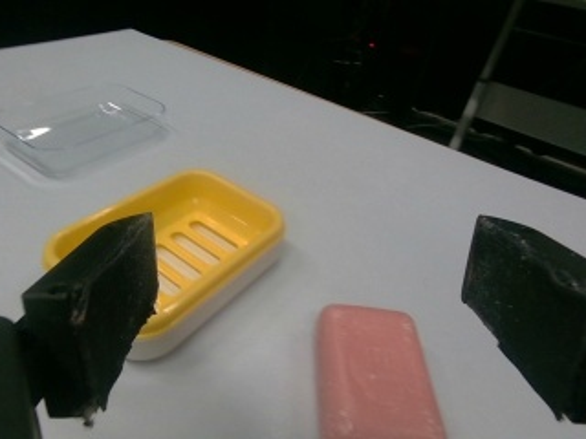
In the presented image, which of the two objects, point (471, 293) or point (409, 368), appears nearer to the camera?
point (471, 293)

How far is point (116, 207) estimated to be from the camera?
0.805 ft

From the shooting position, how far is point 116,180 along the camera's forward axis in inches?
12.85

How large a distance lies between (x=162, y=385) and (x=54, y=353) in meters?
0.156

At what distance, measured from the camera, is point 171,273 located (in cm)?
24.2

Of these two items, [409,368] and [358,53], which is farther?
[358,53]

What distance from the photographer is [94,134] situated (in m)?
0.382

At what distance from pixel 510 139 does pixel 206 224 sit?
6.135 feet

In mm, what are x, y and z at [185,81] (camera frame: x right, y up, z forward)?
(-143, 184, 521)

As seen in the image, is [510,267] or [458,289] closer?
[510,267]

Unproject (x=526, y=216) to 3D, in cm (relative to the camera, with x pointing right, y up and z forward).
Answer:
(21.4, 0.3, 37.7)

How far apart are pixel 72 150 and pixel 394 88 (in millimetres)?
1729

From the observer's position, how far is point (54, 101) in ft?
1.359

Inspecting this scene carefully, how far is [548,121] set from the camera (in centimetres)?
161.3

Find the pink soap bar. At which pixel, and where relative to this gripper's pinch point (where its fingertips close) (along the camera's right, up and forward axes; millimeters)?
(378, 381), offset (37, -68, 73)

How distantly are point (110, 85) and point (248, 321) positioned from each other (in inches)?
14.52

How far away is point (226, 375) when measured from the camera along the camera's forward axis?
0.208 metres

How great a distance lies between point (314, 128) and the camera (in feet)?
1.501
